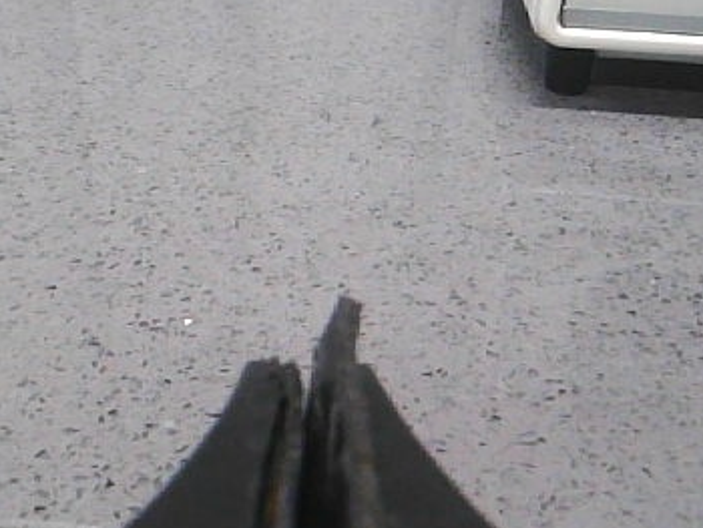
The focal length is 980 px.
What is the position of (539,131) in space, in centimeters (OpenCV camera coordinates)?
(6.9, -4.9, 36.3)

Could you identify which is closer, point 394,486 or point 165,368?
point 394,486

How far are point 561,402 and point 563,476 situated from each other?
0.081 feet

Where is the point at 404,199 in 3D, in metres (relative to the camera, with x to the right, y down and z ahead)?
(0.017, -0.020, 0.311)

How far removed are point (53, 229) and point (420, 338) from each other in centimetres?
11.2

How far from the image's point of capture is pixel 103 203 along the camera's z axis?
0.298m

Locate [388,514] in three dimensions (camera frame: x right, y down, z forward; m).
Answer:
(0.003, 0.020, 0.082)

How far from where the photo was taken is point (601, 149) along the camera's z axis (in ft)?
1.156

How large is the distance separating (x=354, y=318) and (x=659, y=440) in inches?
4.42

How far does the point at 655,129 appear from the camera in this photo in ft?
1.217

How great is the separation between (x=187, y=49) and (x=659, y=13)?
0.626ft

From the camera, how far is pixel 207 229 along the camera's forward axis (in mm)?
288

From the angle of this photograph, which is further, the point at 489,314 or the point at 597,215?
the point at 597,215

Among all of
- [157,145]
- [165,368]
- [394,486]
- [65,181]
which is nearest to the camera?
[394,486]

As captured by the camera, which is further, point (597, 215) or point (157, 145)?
point (157, 145)

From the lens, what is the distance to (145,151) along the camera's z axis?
330 millimetres

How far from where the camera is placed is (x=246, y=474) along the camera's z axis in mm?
89

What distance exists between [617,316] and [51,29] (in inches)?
11.28

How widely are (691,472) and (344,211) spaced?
0.130 m

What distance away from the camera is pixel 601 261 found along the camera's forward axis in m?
0.286

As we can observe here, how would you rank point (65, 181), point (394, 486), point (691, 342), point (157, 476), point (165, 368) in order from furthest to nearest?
point (65, 181) > point (691, 342) > point (165, 368) > point (157, 476) > point (394, 486)

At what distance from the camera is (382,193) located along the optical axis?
1.031ft

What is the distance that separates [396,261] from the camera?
0.279 m
